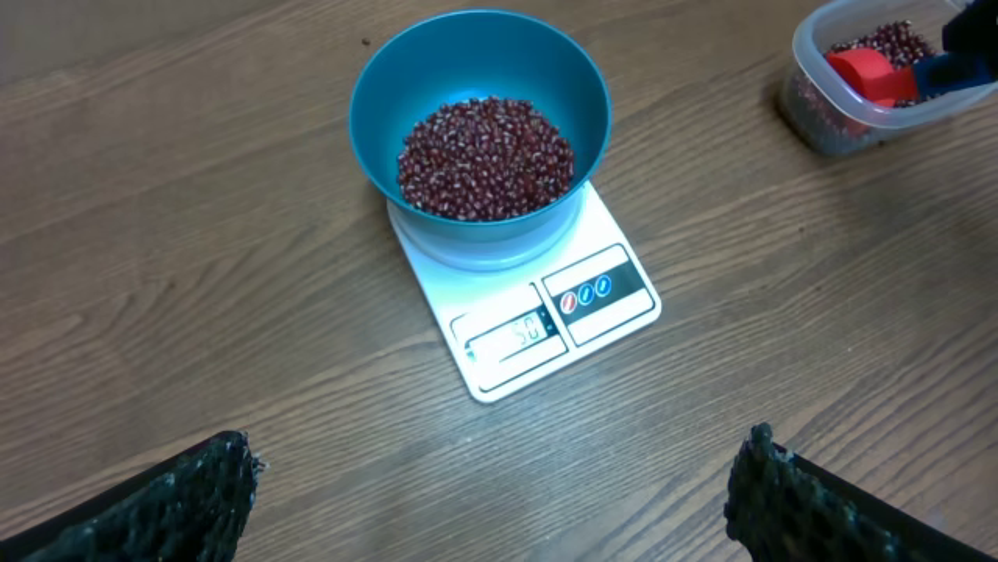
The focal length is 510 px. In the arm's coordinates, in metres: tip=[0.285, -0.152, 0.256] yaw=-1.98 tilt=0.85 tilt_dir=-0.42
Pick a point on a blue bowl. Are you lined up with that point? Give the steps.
Blue bowl: at (476, 53)
Going straight down, the gripper lands at: (491, 485)
Error right in the picture ≈ -0.017 m
Error up in the picture ≈ 0.295 m
Picture right, in the arm's axes = (cos(yaw), sin(yaw)) = (cos(-1.98), sin(-1.98)) = (-0.398, -0.917)
Picture up, in the arm's axes = (-sin(yaw), cos(yaw)) = (0.917, -0.398)
Move = error right * picture right + error up * picture up = -0.017 * (-0.398, -0.917) + 0.295 * (0.917, -0.398) = (0.277, -0.102) m
New position = tip + move = (0.285, -0.152) + (0.277, -0.102) = (0.562, -0.254) m
Length of the move = sqrt(0.277^2 + (-0.102)^2) = 0.295 m
Lined up (within 0.02 m)? 0.295 >= 0.02, so no
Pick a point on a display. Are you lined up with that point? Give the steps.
Display: at (521, 333)
Going straight down, the gripper lands at: (491, 485)
Error right in the picture ≈ 0.019 m
Error up in the picture ≈ 0.100 m
Picture right, in the arm's axes = (cos(yaw), sin(yaw)) = (cos(-1.98), sin(-1.98)) = (-0.398, -0.917)
Picture up, in the arm's axes = (-sin(yaw), cos(yaw)) = (0.917, -0.398)
Move = error right * picture right + error up * picture up = 0.019 * (-0.398, -0.917) + 0.100 * (0.917, -0.398) = (0.084, -0.057) m
New position = tip + move = (0.285, -0.152) + (0.084, -0.057) = (0.369, -0.209) m
Length of the move = sqrt(0.084^2 + (-0.057)^2) = 0.102 m
Lined up (within 0.02 m)? 0.102 >= 0.02, so no
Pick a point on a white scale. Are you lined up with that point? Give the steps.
White scale: at (538, 297)
Going straight down, the gripper lands at: (491, 485)
Error right in the picture ≈ 0.031 m
Error up in the picture ≈ 0.126 m
Picture right, in the arm's axes = (cos(yaw), sin(yaw)) = (cos(-1.98), sin(-1.98)) = (-0.398, -0.917)
Picture up, in the arm's axes = (-sin(yaw), cos(yaw)) = (0.917, -0.398)
Move = error right * picture right + error up * picture up = 0.031 * (-0.398, -0.917) + 0.126 * (0.917, -0.398) = (0.103, -0.079) m
New position = tip + move = (0.285, -0.152) + (0.103, -0.079) = (0.388, -0.231) m
Length of the move = sqrt(0.103^2 + (-0.079)^2) = 0.130 m
Lined up (within 0.02 m)? 0.130 >= 0.02, so no
